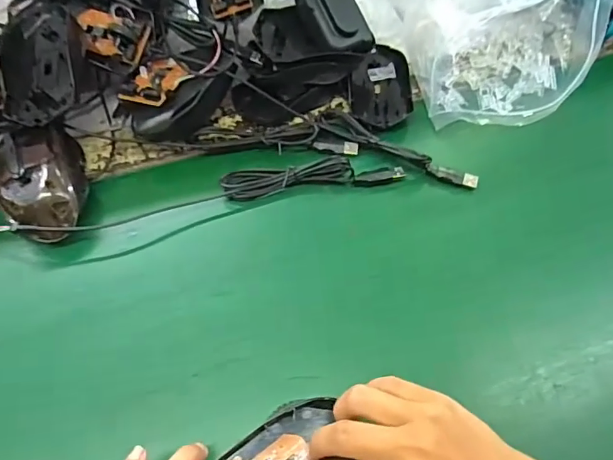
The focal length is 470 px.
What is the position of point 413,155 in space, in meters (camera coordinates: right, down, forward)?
(0.096, -0.067, 0.420)

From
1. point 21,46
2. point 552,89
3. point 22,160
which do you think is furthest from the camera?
point 552,89

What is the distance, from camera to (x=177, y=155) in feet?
1.402

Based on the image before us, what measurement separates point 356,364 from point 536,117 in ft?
0.965

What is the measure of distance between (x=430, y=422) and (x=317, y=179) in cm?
22.9

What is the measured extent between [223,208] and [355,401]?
0.214 meters

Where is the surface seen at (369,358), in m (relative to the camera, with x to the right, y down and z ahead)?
(0.061, 0.125, 0.450)

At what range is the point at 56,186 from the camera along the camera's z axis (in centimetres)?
36.7

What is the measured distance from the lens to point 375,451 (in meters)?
0.245

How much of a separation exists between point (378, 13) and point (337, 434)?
409mm

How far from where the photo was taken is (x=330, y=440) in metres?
0.261

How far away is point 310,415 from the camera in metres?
0.318

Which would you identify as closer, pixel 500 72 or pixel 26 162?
pixel 26 162

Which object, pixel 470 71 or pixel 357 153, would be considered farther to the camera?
pixel 470 71

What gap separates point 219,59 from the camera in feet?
1.383

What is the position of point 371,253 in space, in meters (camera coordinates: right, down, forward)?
(0.062, 0.022, 0.443)

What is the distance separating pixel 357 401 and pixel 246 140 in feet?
0.861

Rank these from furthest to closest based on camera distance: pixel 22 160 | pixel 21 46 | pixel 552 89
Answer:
pixel 552 89 → pixel 21 46 → pixel 22 160

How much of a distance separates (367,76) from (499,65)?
144 millimetres

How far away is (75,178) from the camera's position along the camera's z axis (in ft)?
1.232

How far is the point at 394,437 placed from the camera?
0.245 meters

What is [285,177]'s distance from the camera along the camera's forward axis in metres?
0.403

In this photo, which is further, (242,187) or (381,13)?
(381,13)
